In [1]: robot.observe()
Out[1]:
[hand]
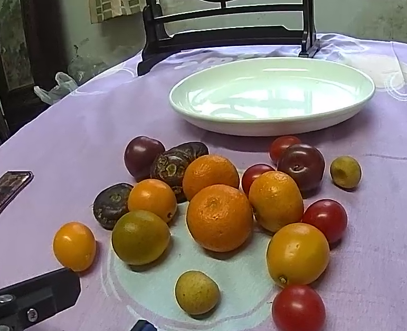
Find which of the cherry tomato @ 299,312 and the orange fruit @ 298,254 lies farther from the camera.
the orange fruit

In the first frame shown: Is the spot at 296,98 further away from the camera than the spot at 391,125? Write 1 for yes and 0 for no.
1

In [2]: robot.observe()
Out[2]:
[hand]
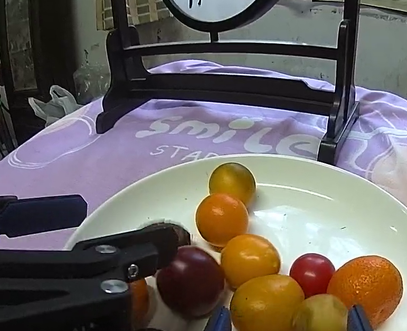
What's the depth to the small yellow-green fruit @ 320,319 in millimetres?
126 millimeters

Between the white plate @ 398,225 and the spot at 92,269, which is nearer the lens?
the spot at 92,269

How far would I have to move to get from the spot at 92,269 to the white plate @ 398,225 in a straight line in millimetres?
200 millimeters

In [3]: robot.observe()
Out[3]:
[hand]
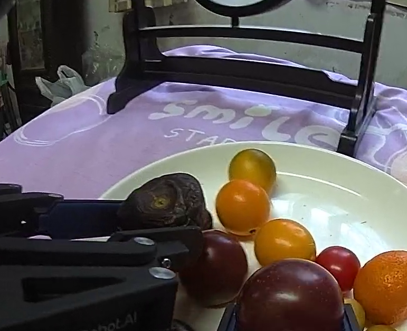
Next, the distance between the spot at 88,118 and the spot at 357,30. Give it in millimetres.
782 millimeters

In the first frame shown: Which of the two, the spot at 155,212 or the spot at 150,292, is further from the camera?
the spot at 155,212

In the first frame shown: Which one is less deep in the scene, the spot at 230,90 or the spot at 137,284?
the spot at 137,284

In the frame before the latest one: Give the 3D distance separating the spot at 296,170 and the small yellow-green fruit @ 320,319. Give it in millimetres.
158 millimeters

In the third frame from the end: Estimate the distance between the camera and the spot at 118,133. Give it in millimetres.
428 millimeters

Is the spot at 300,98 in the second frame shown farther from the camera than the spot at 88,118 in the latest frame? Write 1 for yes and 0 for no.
0

